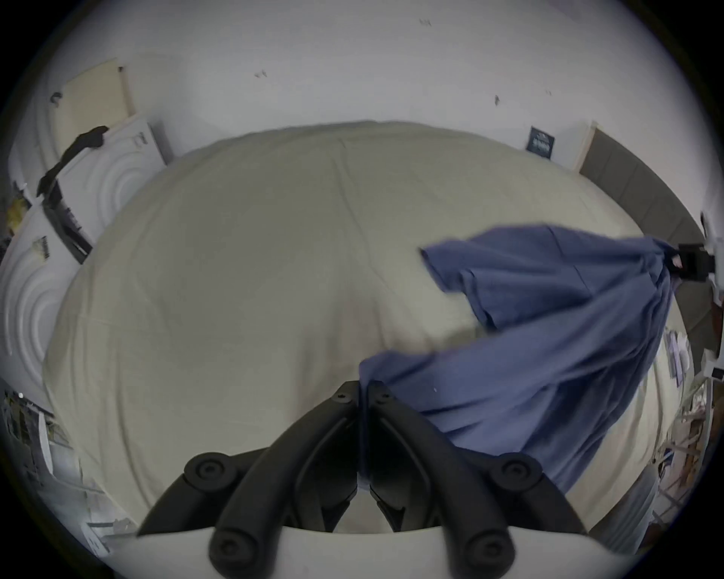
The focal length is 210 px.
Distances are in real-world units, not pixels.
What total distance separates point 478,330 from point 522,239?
0.172 metres

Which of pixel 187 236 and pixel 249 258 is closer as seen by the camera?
pixel 249 258

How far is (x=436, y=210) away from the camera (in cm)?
28.0

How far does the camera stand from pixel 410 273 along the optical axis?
21.7cm

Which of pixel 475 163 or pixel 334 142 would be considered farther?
pixel 334 142

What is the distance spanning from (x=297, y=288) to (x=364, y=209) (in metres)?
0.144

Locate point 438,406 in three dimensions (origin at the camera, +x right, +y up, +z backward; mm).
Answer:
(55, -84, -135)

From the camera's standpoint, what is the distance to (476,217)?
275mm

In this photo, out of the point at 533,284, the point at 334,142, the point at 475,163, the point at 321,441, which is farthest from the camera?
the point at 334,142

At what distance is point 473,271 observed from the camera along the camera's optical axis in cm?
20.5

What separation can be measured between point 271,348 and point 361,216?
0.191 m

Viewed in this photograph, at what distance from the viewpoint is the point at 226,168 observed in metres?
0.417

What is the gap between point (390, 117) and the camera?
69.1 centimetres

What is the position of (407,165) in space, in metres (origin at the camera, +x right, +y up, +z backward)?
(0.088, 0.243, -0.366)

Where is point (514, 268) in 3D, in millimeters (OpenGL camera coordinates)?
(179, 25, -212)

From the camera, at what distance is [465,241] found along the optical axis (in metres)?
0.234

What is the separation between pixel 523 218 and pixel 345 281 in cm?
32.3

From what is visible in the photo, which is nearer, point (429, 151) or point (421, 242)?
point (421, 242)

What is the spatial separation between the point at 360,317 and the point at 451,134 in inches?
29.08

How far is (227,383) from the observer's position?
155mm

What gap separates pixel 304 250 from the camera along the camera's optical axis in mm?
236

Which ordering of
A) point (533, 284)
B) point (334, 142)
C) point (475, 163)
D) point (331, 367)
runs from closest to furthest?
1. point (331, 367)
2. point (533, 284)
3. point (475, 163)
4. point (334, 142)

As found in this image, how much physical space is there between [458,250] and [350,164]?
0.279 m
